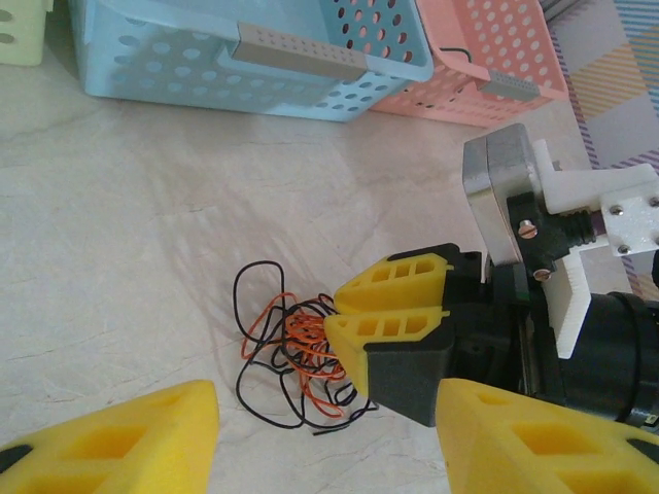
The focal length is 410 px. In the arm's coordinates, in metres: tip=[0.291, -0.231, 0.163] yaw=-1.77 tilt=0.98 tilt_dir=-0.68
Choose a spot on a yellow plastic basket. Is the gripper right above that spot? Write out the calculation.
Yellow plastic basket: pixel (22, 28)
Spot straight below the gripper: (164, 404)
Offset right in the picture ≈ -0.093 m
Offset up in the picture ≈ 0.159 m
Picture right, in the arm's axes = (cos(yaw), sin(yaw)) = (cos(-1.77), sin(-1.77)) = (-0.198, -0.980)
Picture up, in the arm's axes = (-sin(yaw), cos(yaw)) = (0.980, -0.198)
Move = offset right × picture right + offset up × picture up = -0.093 × (-0.198, -0.980) + 0.159 × (0.980, -0.198) = (0.174, 0.060) m
New position = tip + move = (0.291, -0.231) + (0.174, 0.060) = (0.465, -0.171) m
Length of the move = √(0.174² + 0.060²) = 0.184 m
Lined up (within 0.02 m)? 0.184 ≥ 0.02, so no
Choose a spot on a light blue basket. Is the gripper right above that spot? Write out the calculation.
Light blue basket: pixel (312, 59)
Spot straight below the gripper: (164, 404)
Offset right in the picture ≈ 0.029 m
Offset up in the picture ≈ 0.166 m
Picture right, in the arm's axes = (cos(yaw), sin(yaw)) = (cos(-1.77), sin(-1.77)) = (-0.198, -0.980)
Picture up, in the arm's axes = (-sin(yaw), cos(yaw)) = (0.980, -0.198)
Move = offset right × picture right + offset up × picture up = 0.029 × (-0.198, -0.980) + 0.166 × (0.980, -0.198) = (0.157, -0.061) m
New position = tip + move = (0.291, -0.231) + (0.157, -0.061) = (0.448, -0.292) m
Length of the move = √(0.157² + (-0.061)²) = 0.168 m
Lined up (within 0.02 m)? 0.168 ≥ 0.02, so no
